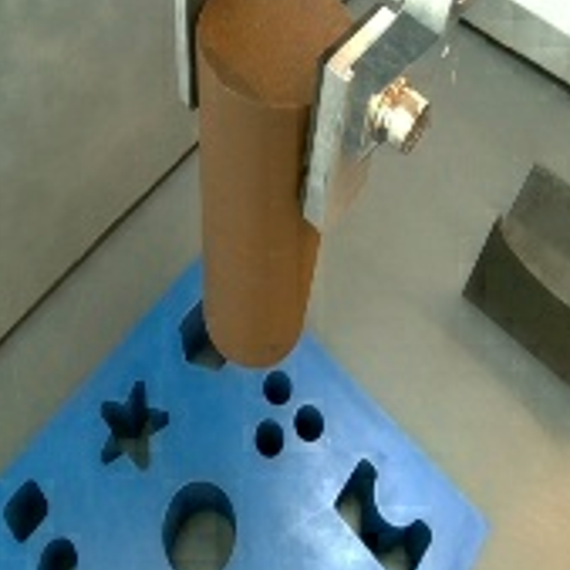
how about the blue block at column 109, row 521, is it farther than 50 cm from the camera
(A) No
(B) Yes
(A) No
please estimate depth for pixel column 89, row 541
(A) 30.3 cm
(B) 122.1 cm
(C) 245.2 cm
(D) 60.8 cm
(A) 30.3 cm
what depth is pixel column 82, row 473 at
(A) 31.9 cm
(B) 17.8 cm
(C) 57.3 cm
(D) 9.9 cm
(A) 31.9 cm
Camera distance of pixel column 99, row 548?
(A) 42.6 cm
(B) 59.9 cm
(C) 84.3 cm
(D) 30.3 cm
(D) 30.3 cm
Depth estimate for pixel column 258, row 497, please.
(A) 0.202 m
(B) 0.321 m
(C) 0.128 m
(B) 0.321 m
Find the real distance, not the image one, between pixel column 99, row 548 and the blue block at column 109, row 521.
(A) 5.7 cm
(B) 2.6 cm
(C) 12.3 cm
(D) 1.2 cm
(D) 1.2 cm
